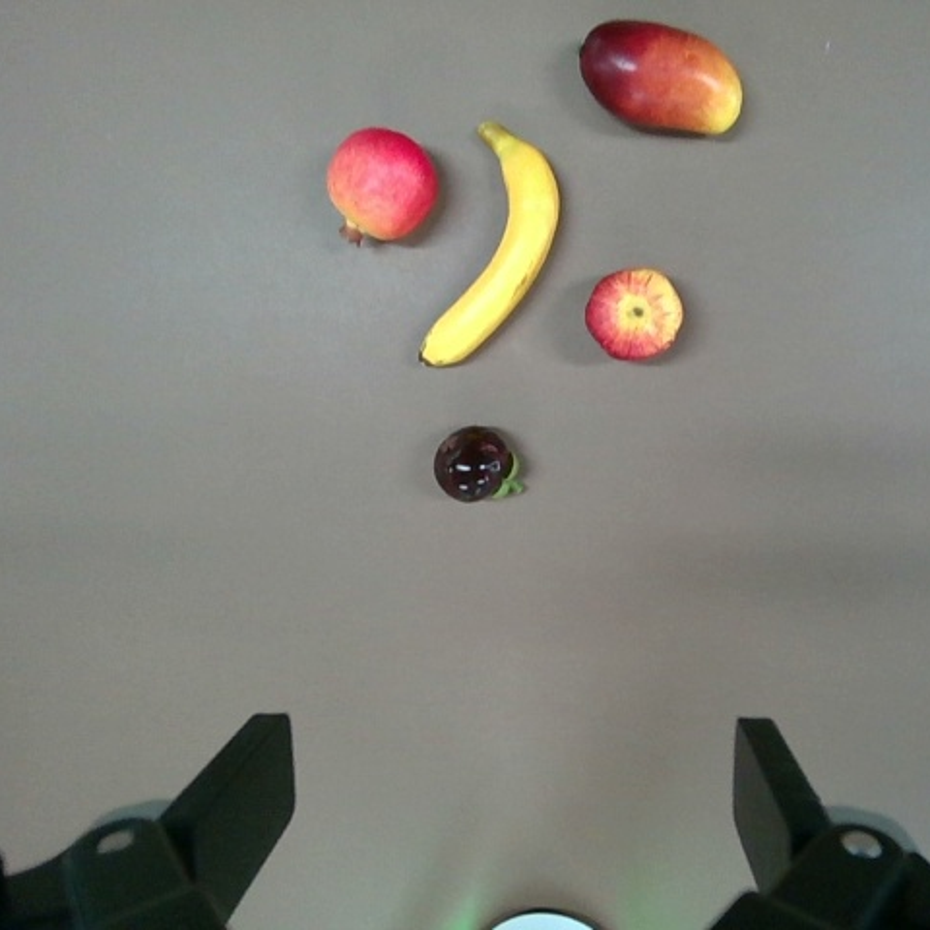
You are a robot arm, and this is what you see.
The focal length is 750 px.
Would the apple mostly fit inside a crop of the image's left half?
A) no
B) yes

A

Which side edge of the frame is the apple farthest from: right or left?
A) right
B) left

B

